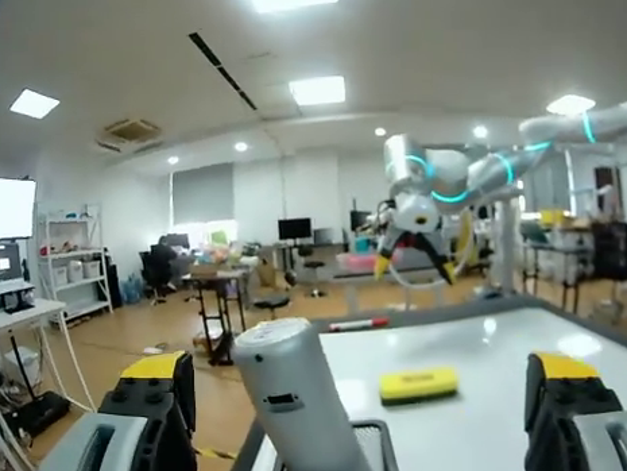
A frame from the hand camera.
How far is point (x=320, y=64) to point (x=442, y=185) in m? Just the number.
Answer:
2.47
How far away from the viewer does point (x=289, y=157) sit in m? Just the number.
Answer:
5.26
Which is further into the scene, point (x=442, y=185) or point (x=154, y=151)?
Answer:
point (x=154, y=151)
What's the as-the-crow-flies distance from point (x=402, y=149) to point (x=205, y=231) in m? Just the number.
Answer:
5.30
How far from the camera would you say point (x=402, y=149) is in m? Just the number.
Answer:
0.65
Where along the depth axis is point (x=205, y=231), counting from the camera in m? Just the number.
Answer:
5.40
i need the depth for point (x=320, y=64)
(in m) Just the number.
Answer:
2.50
depth from camera for point (x=446, y=77)
(in m) Just the number.
Answer:
2.66
